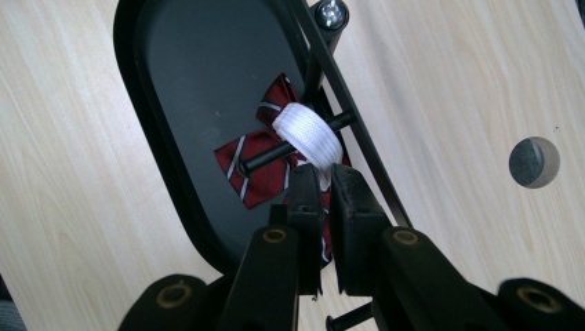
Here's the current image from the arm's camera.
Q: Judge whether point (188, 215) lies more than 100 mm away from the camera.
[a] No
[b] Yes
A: [b]
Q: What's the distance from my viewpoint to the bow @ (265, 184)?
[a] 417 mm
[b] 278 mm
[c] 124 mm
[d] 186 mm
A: [b]
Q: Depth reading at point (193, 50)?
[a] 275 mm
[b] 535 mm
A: [a]
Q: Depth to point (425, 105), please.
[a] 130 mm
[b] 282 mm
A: [b]
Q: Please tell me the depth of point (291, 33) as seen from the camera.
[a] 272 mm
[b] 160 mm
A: [a]
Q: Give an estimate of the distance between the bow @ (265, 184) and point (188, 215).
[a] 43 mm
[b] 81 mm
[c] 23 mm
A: [b]
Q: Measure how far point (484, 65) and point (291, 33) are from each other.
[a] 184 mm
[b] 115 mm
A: [a]
